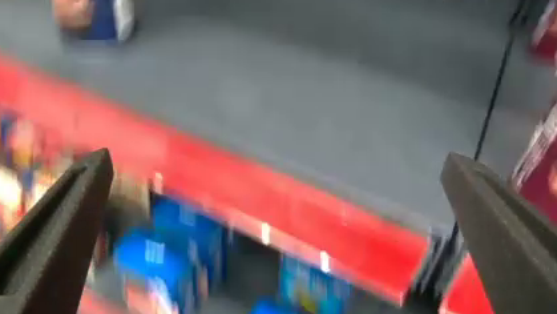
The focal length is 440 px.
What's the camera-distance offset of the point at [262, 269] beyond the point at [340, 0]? Seen from the camera, the point at [262, 269] lies further off than the point at [340, 0] by about 18 cm.
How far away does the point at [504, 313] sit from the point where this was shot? The point at [504, 313] has a depth from the camera of 10 cm.
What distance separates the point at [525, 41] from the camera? The range from the camera to the point at [525, 41] is 40 cm.
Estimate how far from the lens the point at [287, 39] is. The point at [287, 39] appears at a camera distance of 38 cm.
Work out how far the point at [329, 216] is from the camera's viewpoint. From the viewpoint of this photo, the point at [329, 216] is 26 cm away.
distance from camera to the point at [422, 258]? The range from the camera to the point at [422, 258] is 24 cm.
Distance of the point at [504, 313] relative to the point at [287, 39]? From the point at [287, 39] to the point at [504, 313] it is 32 cm.
